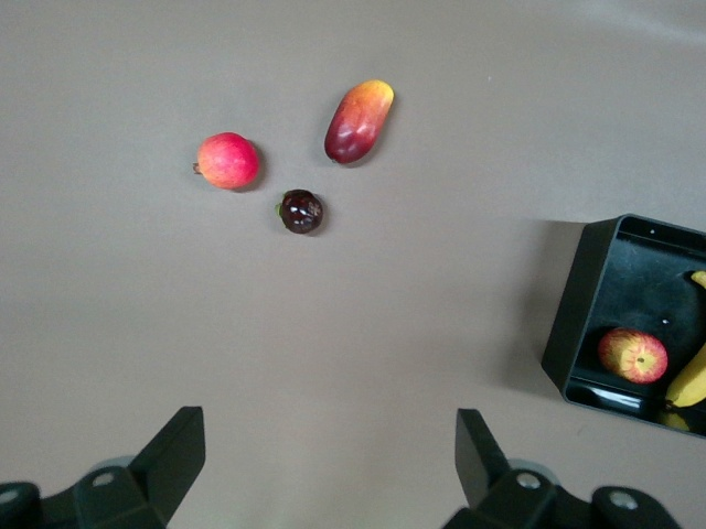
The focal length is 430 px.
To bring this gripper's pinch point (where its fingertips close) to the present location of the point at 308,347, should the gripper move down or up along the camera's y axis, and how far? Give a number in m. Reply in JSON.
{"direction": "down", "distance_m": 0.056}

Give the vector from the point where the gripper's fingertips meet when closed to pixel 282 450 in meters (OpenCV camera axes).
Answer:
(-0.104, 0.220, 0.500)

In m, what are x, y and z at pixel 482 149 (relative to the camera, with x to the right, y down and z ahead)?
(0.177, -0.168, 0.598)

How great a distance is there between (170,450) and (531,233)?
0.579 metres

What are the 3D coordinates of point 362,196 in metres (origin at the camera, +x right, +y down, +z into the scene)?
(0.008, -0.104, 0.615)

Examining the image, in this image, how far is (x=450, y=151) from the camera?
0.601 metres

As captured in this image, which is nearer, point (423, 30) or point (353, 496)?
point (423, 30)

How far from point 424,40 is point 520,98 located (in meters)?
0.155

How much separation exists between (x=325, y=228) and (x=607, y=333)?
0.433 metres

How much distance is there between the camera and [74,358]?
66.9 cm

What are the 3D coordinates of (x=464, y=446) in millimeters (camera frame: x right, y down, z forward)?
(35, 58, 139)

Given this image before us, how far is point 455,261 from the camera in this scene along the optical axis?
2.022 feet

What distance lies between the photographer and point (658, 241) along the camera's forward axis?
0.593 metres

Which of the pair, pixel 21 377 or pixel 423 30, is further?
pixel 21 377

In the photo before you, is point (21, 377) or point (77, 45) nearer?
point (77, 45)

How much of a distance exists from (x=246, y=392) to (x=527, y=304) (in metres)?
0.442

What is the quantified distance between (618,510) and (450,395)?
0.568m

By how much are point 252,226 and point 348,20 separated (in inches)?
12.59

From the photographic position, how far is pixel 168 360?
2.167ft

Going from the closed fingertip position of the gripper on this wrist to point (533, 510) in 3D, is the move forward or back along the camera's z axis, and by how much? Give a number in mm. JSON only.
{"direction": "back", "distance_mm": 71}

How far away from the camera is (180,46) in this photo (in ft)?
1.997

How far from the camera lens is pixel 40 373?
675 millimetres

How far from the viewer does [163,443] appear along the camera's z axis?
0.122 meters

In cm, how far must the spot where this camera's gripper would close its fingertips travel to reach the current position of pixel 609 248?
46.9

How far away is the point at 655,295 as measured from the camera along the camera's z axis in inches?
23.74
